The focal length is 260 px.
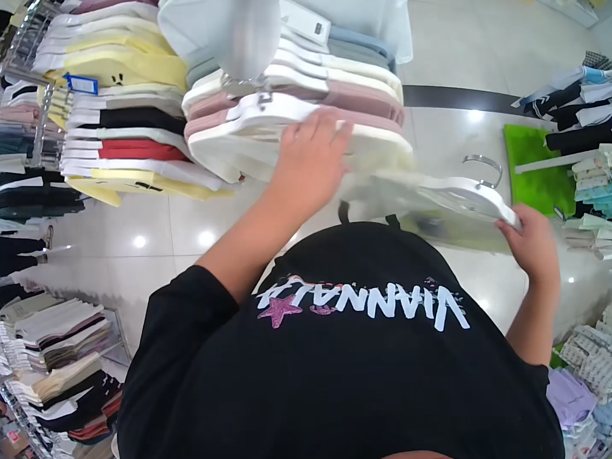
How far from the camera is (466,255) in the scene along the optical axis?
1446 mm

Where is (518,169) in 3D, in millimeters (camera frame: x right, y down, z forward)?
(1280, -366, 1172)

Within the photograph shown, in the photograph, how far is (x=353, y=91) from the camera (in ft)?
1.37

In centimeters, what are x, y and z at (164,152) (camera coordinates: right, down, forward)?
(-33.7, -18.4, 54.1)

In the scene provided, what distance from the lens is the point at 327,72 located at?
1.304 ft

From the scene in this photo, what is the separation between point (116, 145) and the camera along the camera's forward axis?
0.49 meters

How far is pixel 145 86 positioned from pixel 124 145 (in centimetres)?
16.4

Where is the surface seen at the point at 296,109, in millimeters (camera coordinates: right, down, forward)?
(-15, -181, 368)

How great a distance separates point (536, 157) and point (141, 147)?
7.072 ft

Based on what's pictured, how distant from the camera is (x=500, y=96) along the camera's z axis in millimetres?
1358

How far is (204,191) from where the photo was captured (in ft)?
2.39

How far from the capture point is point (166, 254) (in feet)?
6.09

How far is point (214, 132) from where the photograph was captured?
45.1 centimetres

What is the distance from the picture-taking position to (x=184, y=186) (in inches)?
25.65

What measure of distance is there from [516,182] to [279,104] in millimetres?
1604
